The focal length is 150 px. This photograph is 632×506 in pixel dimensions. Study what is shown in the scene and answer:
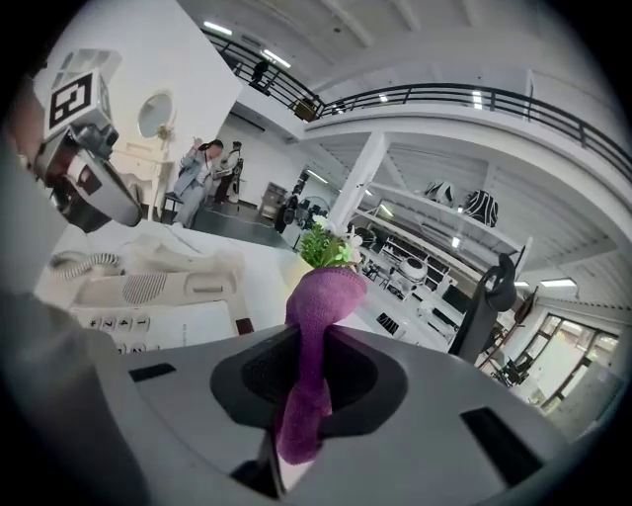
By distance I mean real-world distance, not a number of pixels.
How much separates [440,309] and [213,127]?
3279mm

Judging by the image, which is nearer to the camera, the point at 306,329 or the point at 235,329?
the point at 306,329

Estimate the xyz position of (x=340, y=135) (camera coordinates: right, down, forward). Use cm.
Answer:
(46.0, -211.4, 232.0)

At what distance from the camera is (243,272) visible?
308 millimetres

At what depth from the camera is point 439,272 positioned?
423.0 centimetres

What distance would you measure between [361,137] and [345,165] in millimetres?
2391

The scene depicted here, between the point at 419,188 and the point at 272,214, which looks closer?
the point at 419,188

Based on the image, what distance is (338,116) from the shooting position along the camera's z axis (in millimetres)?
2226

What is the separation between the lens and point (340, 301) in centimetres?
10.2

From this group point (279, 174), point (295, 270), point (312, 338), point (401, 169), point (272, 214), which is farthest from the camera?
point (272, 214)

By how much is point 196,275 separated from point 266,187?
5161mm

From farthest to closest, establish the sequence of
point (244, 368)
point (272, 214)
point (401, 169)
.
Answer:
point (272, 214) → point (401, 169) → point (244, 368)

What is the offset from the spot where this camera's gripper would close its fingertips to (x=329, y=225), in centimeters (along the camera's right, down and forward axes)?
(3.6, -10.5, 19.7)

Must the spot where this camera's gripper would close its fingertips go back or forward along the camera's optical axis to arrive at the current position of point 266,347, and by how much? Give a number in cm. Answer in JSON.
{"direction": "back", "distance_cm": 3.2}

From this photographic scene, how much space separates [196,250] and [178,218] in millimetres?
1384

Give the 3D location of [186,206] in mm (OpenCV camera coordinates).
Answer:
(-1315, -456, 1202)

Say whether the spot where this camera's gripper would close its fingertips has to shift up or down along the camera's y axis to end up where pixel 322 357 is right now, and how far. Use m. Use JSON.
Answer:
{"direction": "down", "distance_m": 0.020}

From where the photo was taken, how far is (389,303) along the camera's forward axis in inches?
69.29

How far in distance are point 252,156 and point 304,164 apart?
5.992 feet

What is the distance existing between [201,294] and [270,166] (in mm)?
5189

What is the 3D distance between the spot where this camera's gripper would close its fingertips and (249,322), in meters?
0.145

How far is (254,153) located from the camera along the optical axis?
389.4 cm

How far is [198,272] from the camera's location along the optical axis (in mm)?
219

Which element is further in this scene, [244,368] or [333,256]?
[333,256]

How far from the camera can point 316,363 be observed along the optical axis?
3.48 inches

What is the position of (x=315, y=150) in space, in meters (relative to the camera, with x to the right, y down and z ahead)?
(0.010, -3.071, 4.064)

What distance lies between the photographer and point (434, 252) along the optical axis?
1148 mm
